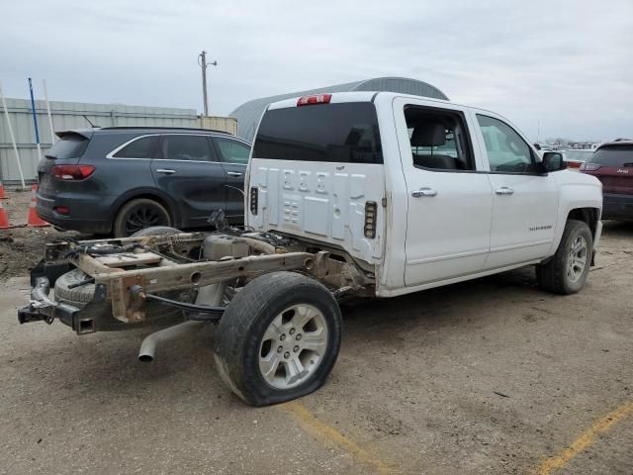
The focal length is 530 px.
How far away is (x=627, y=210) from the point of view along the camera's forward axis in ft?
31.0

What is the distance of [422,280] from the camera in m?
4.14

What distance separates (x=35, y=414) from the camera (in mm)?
3141

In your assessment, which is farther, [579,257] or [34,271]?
[579,257]

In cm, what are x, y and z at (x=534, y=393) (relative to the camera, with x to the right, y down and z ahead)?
(144, 103, 350)

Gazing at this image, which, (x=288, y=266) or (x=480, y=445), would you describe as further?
(x=288, y=266)

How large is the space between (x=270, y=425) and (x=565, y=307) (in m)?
3.68

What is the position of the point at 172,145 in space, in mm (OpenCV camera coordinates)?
(-2028, -1289, 7449)

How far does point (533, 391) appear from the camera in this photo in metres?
3.53

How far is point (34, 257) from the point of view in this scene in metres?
6.93

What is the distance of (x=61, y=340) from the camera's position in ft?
14.1

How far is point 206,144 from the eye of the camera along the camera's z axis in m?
7.78

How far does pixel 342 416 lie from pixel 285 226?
1942 millimetres

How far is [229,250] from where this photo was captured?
4.20 meters

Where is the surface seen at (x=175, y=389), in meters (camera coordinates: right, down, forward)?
(-0.93, 1.00, 3.47)

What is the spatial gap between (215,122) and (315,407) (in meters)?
18.4

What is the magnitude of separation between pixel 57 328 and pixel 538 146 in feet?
16.5

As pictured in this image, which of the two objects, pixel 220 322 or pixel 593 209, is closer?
pixel 220 322

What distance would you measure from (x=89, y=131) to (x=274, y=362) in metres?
5.07

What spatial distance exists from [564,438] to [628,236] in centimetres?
854

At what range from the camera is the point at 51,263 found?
382cm

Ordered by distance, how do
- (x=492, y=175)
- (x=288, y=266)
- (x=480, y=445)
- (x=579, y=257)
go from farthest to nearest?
(x=579, y=257) → (x=492, y=175) → (x=288, y=266) → (x=480, y=445)

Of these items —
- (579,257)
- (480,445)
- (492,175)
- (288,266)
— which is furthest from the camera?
(579,257)
